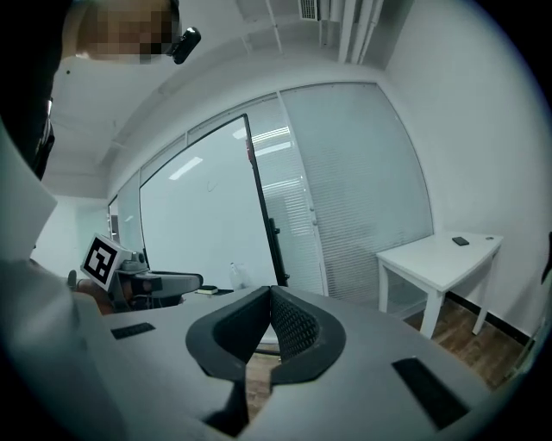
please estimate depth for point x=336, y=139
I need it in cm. 92.5
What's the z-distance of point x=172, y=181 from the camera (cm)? 73.2
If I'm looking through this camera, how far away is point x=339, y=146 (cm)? 92.2
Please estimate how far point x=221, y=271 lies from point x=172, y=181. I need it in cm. 68.0
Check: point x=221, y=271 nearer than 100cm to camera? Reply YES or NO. YES
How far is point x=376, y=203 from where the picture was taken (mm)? 861
